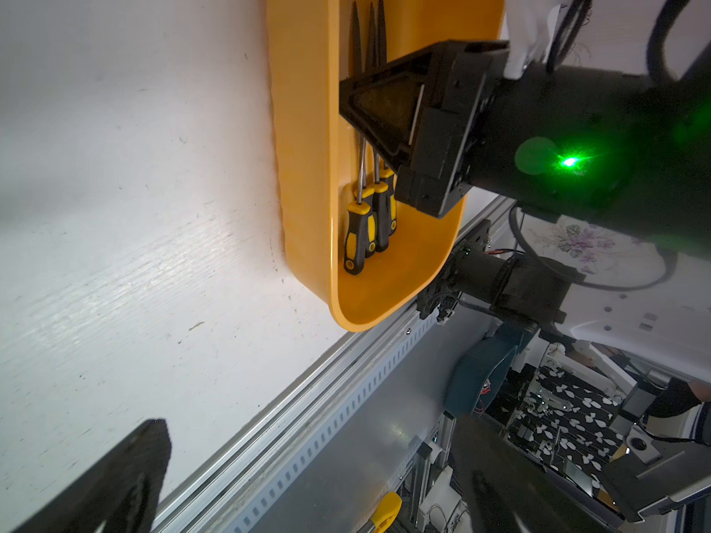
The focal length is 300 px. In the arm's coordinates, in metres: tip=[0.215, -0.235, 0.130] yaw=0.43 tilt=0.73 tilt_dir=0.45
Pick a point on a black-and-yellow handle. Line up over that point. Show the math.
Black-and-yellow handle: pixel (360, 245)
Where the gripper would land: (177, 282)
Error right in the picture: about 0.144 m
Error up in the picture: about -0.012 m (measured parallel to the ground, though from here the point appears above the landing spot)
Picture right, in the arm's axes = (cos(yaw), sin(yaw)) = (cos(0.43), sin(0.43)) = (0.909, 0.417)
Picture up, in the arm's axes = (-sin(yaw), cos(yaw)) = (-0.417, 0.909)
Move = error right * picture right + error up * picture up = 0.144 * (0.909, 0.417) + (-0.012) * (-0.417, 0.909) = (0.136, 0.049) m
Goal = tip + move = (0.215, -0.235) + (0.136, 0.049) = (0.351, -0.186) m
Length of the move = sqrt(0.136^2 + 0.049^2) = 0.145 m
Lined up to begin with (within 0.02 m)? 0.145 >= 0.02, so no
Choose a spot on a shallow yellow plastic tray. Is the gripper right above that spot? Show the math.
Shallow yellow plastic tray: pixel (307, 25)
Where the gripper would land: (177, 282)
Error right in the picture: about 0.063 m
Error up in the picture: about 0.118 m
Picture right, in the arm's axes = (cos(yaw), sin(yaw)) = (cos(0.43), sin(0.43)) = (0.909, 0.417)
Picture up, in the arm's axes = (-sin(yaw), cos(yaw)) = (-0.417, 0.909)
Move = error right * picture right + error up * picture up = 0.063 * (0.909, 0.417) + 0.118 * (-0.417, 0.909) = (0.008, 0.134) m
Goal = tip + move = (0.215, -0.235) + (0.008, 0.134) = (0.223, -0.101) m
Length of the move = sqrt(0.008^2 + 0.134^2) = 0.134 m
Lined up (within 0.02 m)? 0.134 >= 0.02, so no
